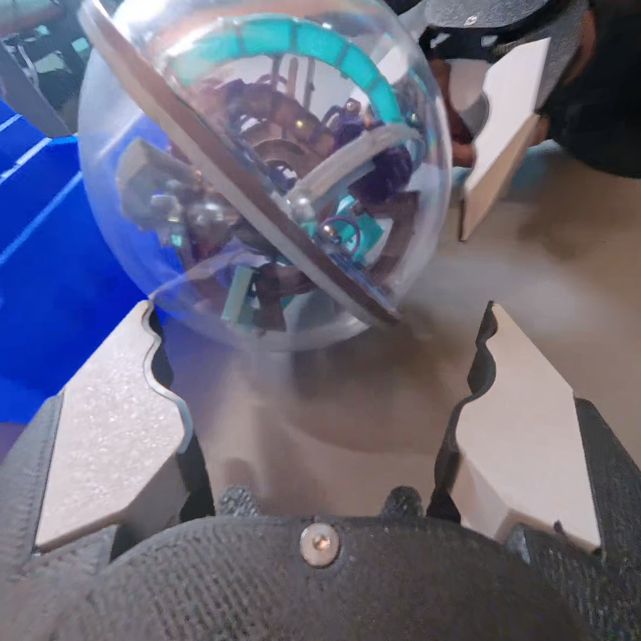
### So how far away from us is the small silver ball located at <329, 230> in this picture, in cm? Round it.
Roughly 10 cm.

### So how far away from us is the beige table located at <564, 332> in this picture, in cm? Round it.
Roughly 18 cm.

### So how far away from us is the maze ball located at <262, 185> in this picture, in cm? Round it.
Roughly 8 cm.

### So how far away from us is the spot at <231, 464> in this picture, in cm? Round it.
Roughly 17 cm.

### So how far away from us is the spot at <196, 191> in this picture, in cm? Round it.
Roughly 9 cm.

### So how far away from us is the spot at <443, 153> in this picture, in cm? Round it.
Roughly 11 cm.

